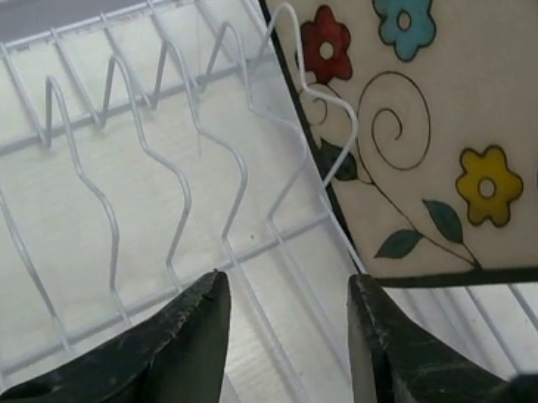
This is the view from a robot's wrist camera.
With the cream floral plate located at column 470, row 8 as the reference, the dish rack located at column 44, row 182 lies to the left in the picture.
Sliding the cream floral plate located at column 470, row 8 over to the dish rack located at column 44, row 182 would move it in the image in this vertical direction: down.
